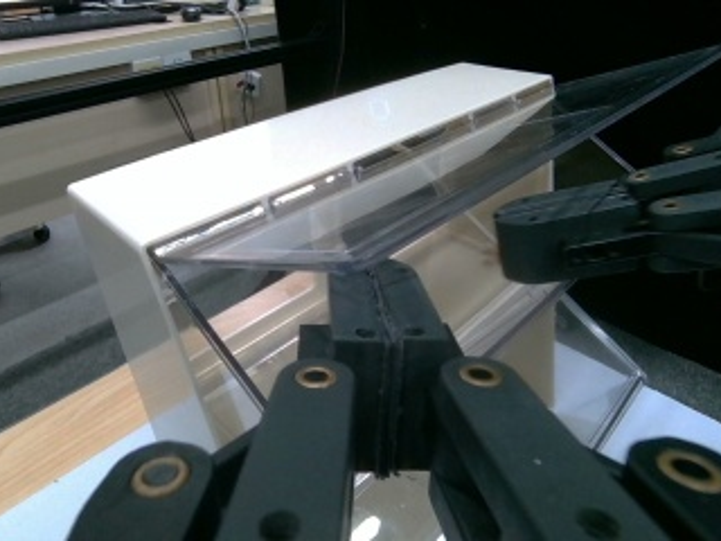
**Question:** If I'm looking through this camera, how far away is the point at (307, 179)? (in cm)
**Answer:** The image puts the point at (307, 179) at a depth of 18.2 cm.

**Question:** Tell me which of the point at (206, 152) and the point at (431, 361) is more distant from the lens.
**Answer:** In this photo, of the point at (206, 152) and the point at (431, 361), the more distant one is the point at (206, 152).

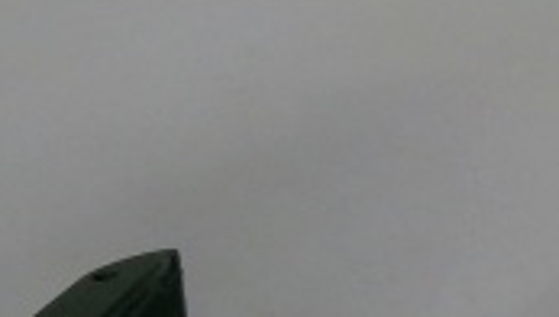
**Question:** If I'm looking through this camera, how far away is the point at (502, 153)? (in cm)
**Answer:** The image puts the point at (502, 153) at a depth of 16.2 cm.

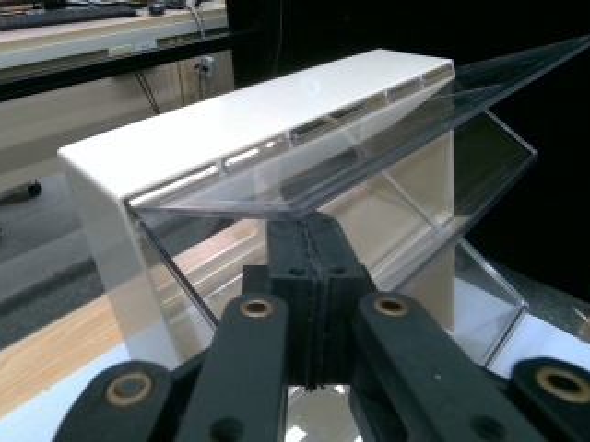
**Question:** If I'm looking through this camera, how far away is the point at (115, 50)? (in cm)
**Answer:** The image puts the point at (115, 50) at a depth of 118.0 cm.

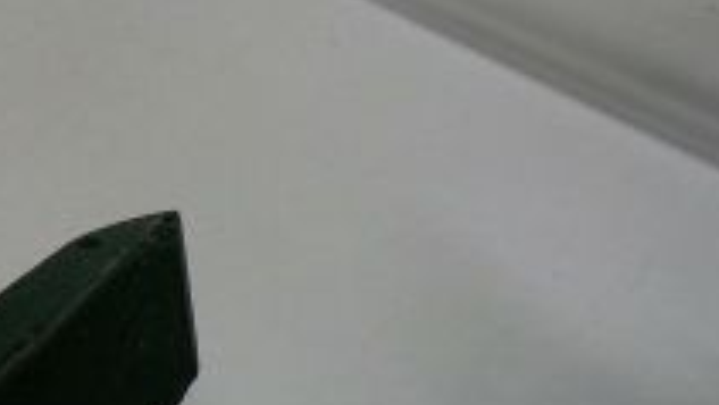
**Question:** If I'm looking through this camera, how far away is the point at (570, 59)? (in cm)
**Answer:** The image puts the point at (570, 59) at a depth of 17.8 cm.

